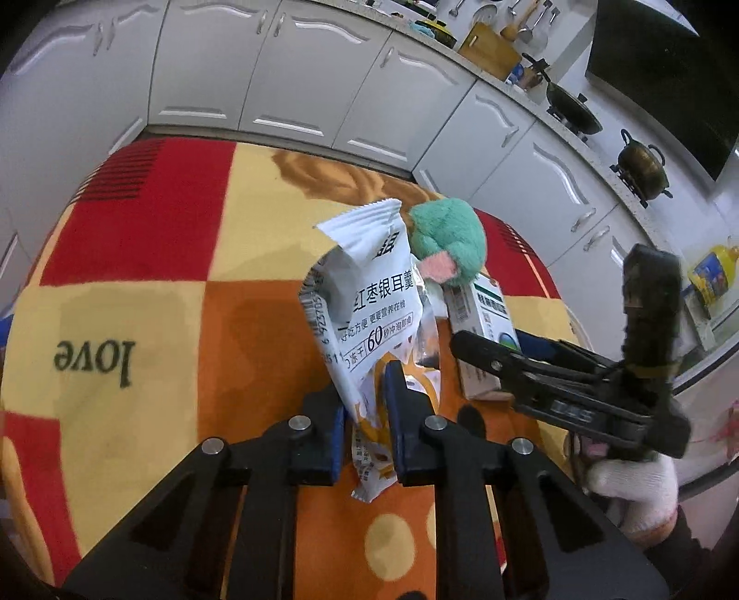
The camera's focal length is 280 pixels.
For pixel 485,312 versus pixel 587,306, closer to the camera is pixel 485,312.
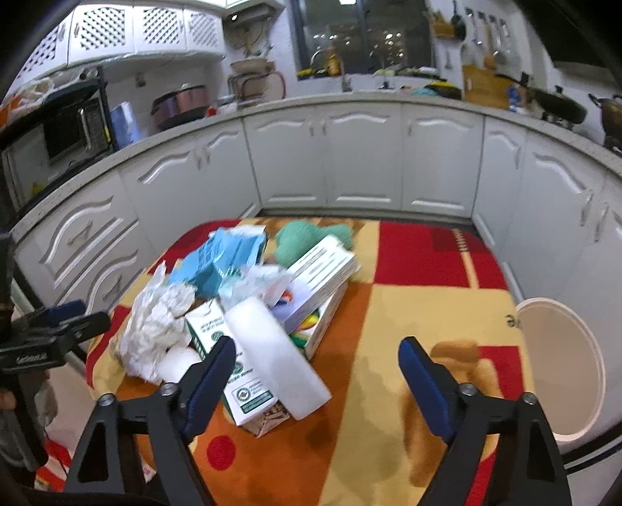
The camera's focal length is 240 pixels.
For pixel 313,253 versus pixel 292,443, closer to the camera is pixel 292,443.
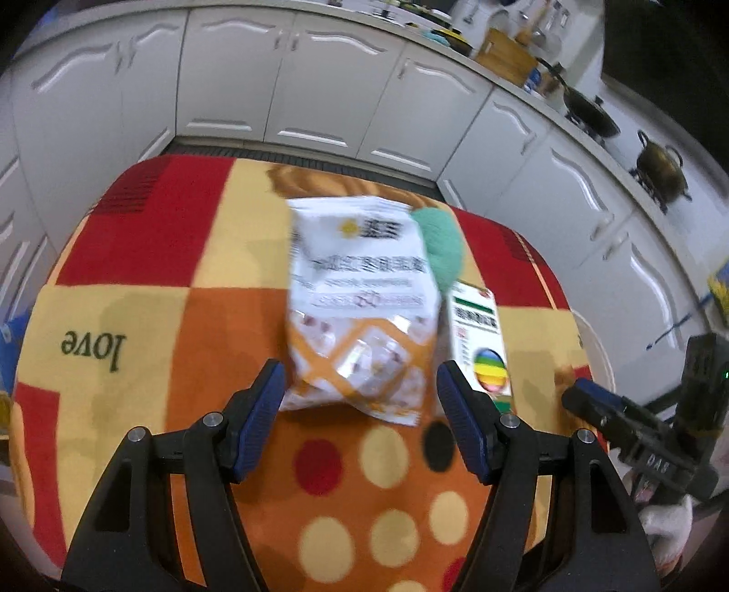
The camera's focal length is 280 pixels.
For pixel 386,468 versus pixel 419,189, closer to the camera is pixel 386,468.
